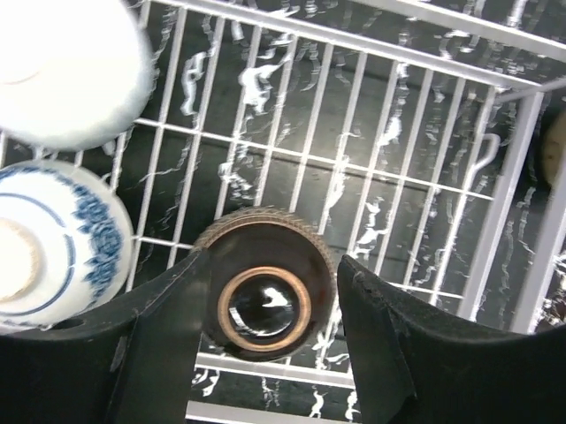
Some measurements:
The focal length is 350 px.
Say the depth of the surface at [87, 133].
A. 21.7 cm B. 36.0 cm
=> A. 21.7 cm
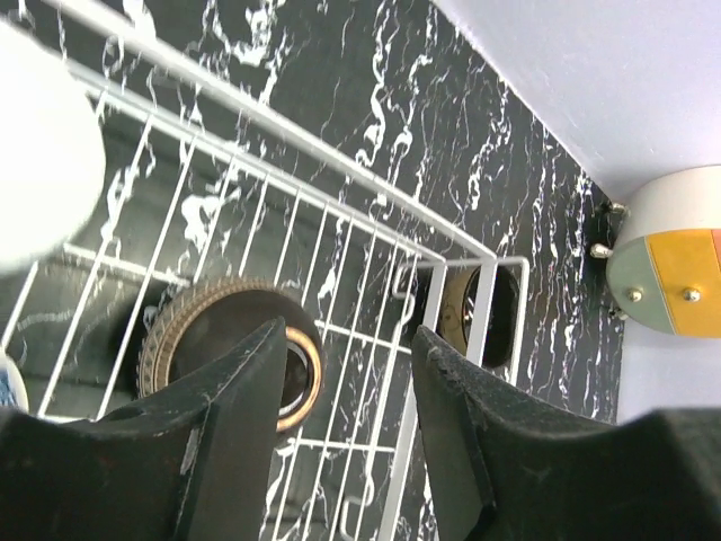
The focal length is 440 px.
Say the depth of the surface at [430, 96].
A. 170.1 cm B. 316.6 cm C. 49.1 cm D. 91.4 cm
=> C. 49.1 cm
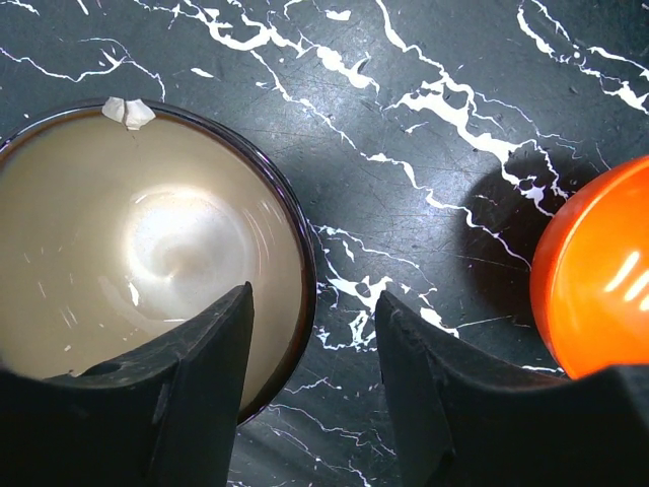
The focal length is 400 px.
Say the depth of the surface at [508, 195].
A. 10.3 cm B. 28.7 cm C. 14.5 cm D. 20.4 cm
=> D. 20.4 cm
